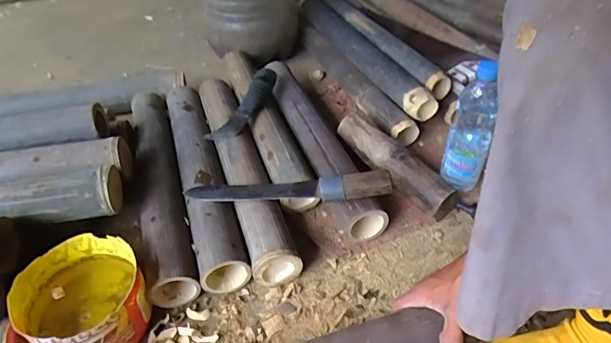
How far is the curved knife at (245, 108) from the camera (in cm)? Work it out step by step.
Edges: (274, 71), (217, 141)
True span across the line of sight ~ 18.0 cm
Span in pixels = sqrt((274 - 217)**2 + (141 - 71)**2) = 90 px
Focal length ~ 430 px
Depth = focal length * true span / span in pixels = 430 * 18.0 / 90 = 86.0 cm
